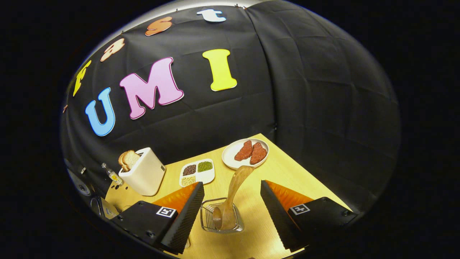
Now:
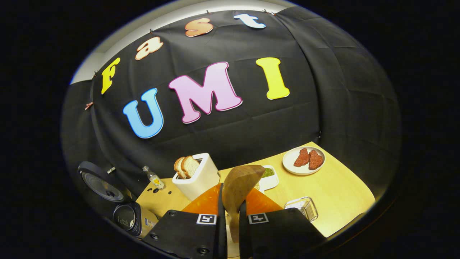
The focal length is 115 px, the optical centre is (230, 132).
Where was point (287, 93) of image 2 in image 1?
[234, 84]
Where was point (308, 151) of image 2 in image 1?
[252, 143]
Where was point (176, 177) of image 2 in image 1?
[122, 170]
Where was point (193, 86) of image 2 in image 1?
[139, 83]
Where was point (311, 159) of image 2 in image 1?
[253, 152]
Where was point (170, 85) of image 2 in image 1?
[120, 84]
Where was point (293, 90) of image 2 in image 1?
[242, 81]
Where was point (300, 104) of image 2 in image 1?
[250, 95]
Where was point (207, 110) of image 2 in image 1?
[151, 105]
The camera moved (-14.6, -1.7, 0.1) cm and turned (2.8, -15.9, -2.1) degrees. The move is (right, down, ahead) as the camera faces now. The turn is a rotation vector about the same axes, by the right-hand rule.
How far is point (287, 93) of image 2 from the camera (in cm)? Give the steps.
Same point in image 1: (234, 84)
Lens distortion: too large to triangulate
Estimated depth: about 62.5 cm
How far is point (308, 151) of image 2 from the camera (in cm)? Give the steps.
Same point in image 1: (252, 143)
Lens distortion: too large to triangulate
Estimated depth: about 46.9 cm
